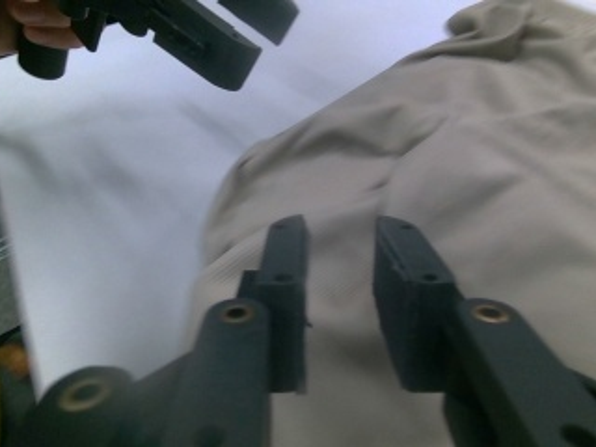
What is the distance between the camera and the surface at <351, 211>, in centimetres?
That's 20.5 centimetres.
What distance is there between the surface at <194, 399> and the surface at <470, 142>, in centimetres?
Somewhere around 21.7 centimetres.
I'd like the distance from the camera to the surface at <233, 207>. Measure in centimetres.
22.9 centimetres from the camera.
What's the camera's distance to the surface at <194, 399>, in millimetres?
Depth: 50 millimetres.
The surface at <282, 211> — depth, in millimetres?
Close to 216 millimetres.
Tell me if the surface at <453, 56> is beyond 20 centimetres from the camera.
Yes.
